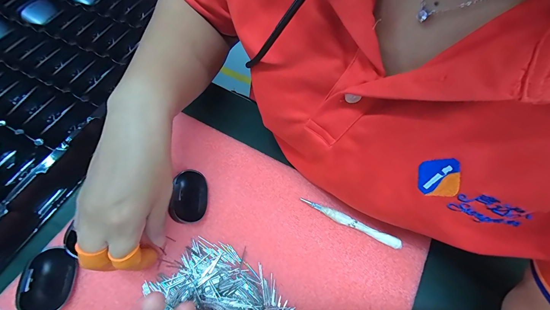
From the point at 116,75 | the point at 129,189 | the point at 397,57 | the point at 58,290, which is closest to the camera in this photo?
the point at 397,57

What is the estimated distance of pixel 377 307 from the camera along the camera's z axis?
0.800 feet

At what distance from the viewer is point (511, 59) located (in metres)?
0.124

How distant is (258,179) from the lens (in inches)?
12.08

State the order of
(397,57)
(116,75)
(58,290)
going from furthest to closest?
(116,75)
(58,290)
(397,57)

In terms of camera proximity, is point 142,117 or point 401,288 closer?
point 142,117

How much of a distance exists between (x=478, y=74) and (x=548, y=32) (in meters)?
0.028

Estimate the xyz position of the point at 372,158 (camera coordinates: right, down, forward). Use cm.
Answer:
(7.5, 0.3, 20.0)

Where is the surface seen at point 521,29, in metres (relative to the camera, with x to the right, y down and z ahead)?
(0.118, -0.060, 0.124)

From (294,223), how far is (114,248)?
0.167 m

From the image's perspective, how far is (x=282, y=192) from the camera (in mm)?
298

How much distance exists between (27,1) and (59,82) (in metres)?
0.204

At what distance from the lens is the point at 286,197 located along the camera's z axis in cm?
29.6

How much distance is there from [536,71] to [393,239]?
0.633ft

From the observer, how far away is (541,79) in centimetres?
11.6

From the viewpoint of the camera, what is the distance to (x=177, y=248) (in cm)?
27.1

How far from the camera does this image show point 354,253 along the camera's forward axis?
0.876 ft

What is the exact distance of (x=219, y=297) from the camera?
0.245m

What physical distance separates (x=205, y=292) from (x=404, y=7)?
0.922 feet

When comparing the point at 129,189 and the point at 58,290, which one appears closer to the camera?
the point at 129,189

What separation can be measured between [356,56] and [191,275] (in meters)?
0.246

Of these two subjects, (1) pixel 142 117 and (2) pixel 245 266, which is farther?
(2) pixel 245 266

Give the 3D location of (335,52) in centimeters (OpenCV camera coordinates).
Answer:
(4.4, -7.5, 19.0)
